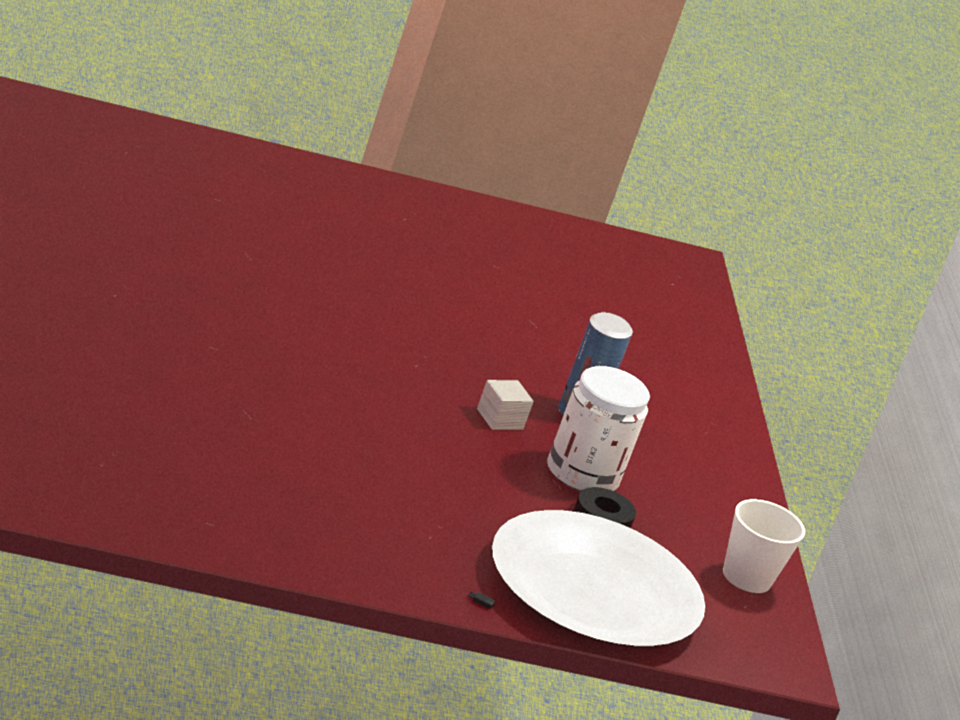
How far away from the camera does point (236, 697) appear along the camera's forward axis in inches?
179.60

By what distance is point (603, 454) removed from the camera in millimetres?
3685

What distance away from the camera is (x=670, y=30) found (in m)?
5.328

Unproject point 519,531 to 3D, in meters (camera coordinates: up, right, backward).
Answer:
(-0.191, 0.044, -3.567)

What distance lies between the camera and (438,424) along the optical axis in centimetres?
375.1

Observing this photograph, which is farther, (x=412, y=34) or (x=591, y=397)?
(x=412, y=34)

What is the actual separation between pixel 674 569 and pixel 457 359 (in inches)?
17.98

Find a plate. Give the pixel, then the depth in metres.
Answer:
(598, 577), 3.562 metres

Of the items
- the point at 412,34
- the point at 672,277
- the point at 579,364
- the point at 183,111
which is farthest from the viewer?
the point at 183,111

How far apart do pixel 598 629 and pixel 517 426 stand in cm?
39.6

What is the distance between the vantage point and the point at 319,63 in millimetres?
6467

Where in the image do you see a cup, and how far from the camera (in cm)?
[760, 544], 359.7 cm

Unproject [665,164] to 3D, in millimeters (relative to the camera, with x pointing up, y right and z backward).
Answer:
(400, 380, -6551)

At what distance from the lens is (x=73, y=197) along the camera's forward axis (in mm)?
3956

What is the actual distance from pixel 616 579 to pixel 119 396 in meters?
0.594

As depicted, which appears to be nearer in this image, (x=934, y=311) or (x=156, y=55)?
(x=934, y=311)

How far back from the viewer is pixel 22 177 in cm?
396.1

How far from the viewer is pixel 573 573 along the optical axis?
355.4 centimetres

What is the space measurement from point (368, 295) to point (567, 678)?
1083 millimetres
